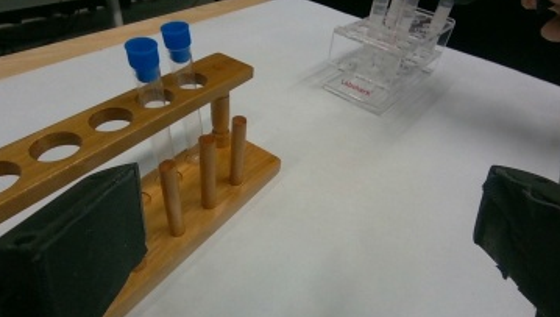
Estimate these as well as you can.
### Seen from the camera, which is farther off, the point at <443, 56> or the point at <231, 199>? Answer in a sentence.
The point at <443, 56> is more distant.

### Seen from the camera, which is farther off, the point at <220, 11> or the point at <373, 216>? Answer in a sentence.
The point at <220, 11> is more distant.

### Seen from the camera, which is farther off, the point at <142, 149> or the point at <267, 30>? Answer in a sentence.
The point at <267, 30> is more distant.

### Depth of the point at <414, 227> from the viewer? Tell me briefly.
Depth: 10.2 inches.

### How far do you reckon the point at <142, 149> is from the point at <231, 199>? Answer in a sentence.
That's roughly 4.2 inches.

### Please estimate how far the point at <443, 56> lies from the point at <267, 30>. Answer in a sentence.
It's about 10.8 inches.

